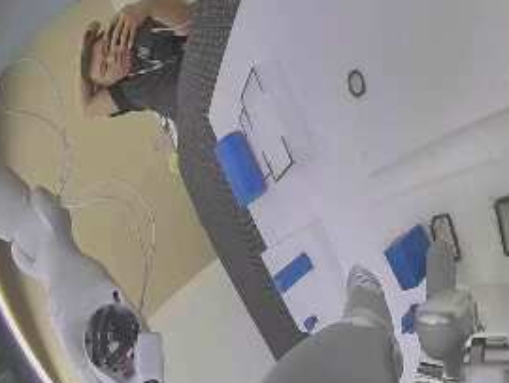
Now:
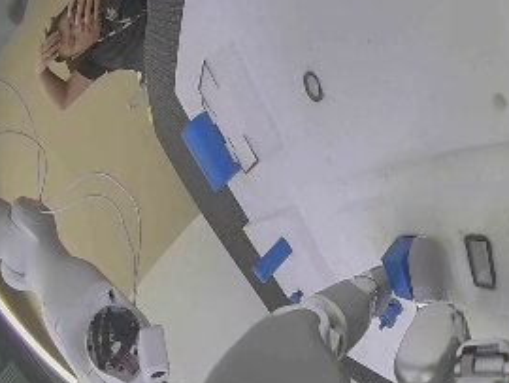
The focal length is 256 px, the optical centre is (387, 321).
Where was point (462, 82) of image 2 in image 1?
[489, 59]
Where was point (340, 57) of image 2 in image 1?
[384, 53]
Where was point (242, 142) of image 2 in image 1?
[278, 146]
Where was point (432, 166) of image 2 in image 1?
[463, 143]
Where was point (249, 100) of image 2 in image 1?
[289, 108]
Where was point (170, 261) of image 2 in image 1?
[178, 305]
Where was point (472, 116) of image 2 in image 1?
[498, 86]
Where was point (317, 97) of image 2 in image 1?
[359, 93]
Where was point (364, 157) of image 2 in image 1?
[400, 143]
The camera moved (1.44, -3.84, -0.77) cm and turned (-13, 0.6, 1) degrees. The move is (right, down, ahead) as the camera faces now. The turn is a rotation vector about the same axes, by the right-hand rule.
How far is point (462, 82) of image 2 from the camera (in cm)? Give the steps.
Same point in image 1: (489, 59)
Lens distortion: too large to triangulate
Estimated depth: about 6.2 cm
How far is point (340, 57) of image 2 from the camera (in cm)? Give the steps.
Same point in image 1: (384, 53)
Lens distortion: too large to triangulate
Estimated depth: about 7.9 cm
